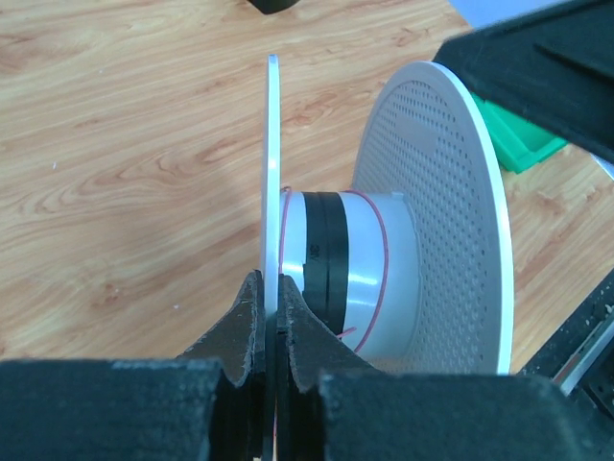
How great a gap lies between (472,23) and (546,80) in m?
0.749

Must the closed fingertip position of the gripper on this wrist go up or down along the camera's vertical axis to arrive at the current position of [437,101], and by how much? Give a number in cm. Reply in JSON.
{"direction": "up", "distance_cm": 6.6}

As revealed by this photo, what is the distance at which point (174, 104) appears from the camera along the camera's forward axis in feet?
1.449

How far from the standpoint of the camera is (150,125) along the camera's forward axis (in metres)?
0.419

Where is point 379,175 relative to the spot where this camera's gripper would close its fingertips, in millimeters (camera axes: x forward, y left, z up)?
(66, -49, 47)

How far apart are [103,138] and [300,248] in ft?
1.037

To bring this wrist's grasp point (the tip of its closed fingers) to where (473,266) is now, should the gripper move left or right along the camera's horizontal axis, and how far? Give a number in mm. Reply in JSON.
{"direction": "right", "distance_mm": 63}

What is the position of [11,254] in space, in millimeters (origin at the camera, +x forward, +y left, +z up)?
(321, 242, -19)

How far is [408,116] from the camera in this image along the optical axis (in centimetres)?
18.2

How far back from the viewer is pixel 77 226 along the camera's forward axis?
13.76 inches

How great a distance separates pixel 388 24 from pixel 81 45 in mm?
436

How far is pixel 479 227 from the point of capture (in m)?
0.127

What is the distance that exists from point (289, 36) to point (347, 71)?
0.298 feet

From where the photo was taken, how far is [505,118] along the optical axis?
24.68 inches

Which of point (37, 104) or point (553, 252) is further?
point (553, 252)

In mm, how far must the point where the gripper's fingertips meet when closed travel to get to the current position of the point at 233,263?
244

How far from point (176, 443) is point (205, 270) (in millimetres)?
355

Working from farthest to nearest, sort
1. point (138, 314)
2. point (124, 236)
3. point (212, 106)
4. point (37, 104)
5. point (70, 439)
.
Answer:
point (212, 106) > point (37, 104) > point (124, 236) > point (138, 314) > point (70, 439)

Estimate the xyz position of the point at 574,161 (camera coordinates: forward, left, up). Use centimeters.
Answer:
(64.3, -39.5, 10.2)

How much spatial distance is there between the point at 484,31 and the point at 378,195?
7.5 cm

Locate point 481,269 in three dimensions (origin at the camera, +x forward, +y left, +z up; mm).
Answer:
(125, -51, -11)

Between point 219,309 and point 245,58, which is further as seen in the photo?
point 245,58

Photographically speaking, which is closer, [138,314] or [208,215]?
[138,314]

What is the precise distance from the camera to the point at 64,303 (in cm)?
32.0

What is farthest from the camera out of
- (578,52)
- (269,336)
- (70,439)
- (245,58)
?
(245,58)

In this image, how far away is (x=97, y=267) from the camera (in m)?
0.341

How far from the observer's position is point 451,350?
0.459 feet
